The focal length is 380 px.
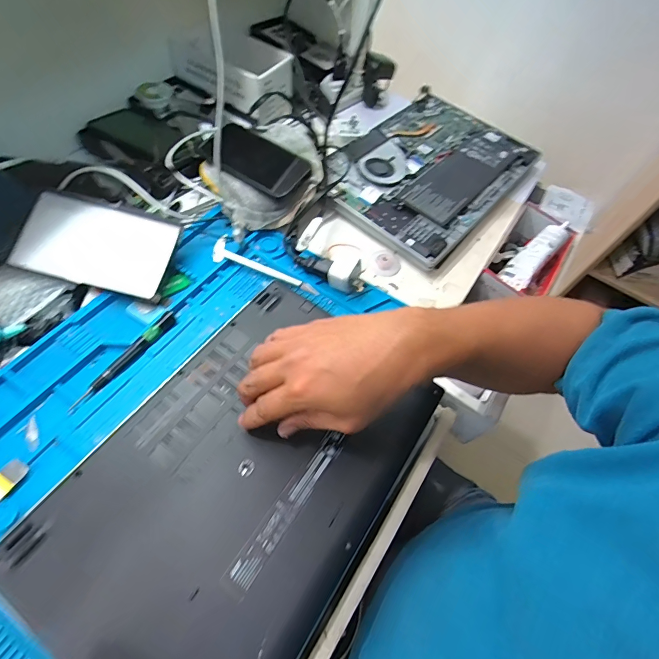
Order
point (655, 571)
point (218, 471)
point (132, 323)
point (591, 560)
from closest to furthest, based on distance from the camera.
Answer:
point (655, 571)
point (591, 560)
point (218, 471)
point (132, 323)

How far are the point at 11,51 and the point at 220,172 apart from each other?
0.390 metres

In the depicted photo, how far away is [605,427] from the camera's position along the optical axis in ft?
0.953

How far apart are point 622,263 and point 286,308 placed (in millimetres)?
1020

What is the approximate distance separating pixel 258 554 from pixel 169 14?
0.730m

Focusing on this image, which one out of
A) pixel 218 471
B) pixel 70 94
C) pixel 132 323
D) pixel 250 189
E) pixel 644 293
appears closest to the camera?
pixel 218 471

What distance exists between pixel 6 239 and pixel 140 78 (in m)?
0.360

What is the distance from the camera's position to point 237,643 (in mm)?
279

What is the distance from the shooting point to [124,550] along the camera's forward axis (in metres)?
0.300

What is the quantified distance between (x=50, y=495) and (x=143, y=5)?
0.669m

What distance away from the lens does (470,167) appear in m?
0.642

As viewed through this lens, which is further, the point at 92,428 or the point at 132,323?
the point at 132,323

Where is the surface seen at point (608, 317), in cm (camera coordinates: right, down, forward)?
(25.0, -1.1, 34.3)

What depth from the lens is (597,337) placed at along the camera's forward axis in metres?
0.333

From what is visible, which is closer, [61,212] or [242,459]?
[242,459]

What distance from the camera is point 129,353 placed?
39.7 cm

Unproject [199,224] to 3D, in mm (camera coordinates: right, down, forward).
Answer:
(-172, -138, 507)

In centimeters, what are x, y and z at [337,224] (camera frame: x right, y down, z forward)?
(1.2, -15.6, 57.1)

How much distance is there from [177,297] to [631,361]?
446 mm

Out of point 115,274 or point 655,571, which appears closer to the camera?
point 655,571

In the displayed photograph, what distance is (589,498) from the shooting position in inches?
9.75

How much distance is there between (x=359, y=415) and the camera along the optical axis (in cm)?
28.8

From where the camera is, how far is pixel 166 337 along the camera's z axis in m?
0.415
